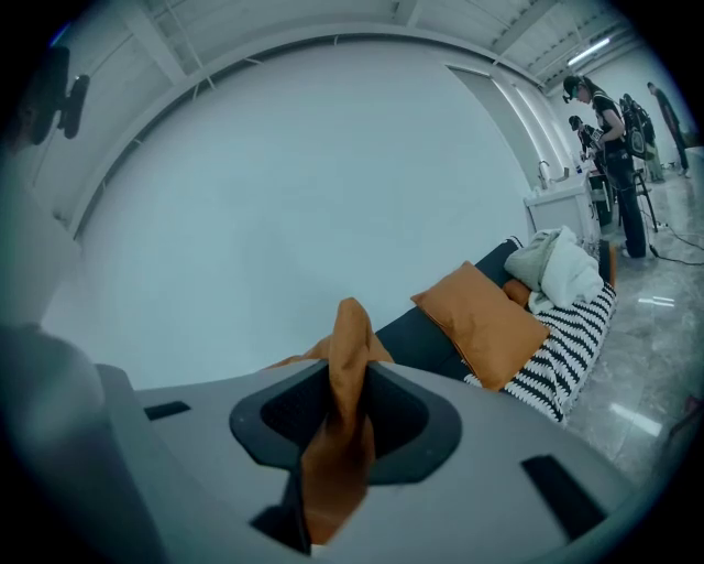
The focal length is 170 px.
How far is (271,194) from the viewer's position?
68.7cm

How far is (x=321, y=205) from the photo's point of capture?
0.719m

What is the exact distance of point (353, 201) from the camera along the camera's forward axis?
73.5 centimetres

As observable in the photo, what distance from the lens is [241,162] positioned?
2.136 ft

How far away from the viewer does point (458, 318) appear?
570 millimetres

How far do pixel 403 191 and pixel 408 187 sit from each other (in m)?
0.039

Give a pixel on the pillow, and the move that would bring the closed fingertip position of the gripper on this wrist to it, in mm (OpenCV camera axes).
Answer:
[484,321], offset (491, 98, 405)

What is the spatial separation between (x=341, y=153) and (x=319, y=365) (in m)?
0.916

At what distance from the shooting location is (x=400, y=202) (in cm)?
76.1

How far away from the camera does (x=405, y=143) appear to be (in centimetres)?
74.1

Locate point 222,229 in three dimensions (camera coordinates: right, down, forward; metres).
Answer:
(-0.636, -0.246, 0.671)

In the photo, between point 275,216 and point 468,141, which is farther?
point 468,141

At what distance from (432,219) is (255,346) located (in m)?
1.108

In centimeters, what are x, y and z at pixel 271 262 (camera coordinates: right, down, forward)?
(-37.6, -8.0, 71.2)

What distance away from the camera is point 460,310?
57.7cm

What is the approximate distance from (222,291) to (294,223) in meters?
0.487
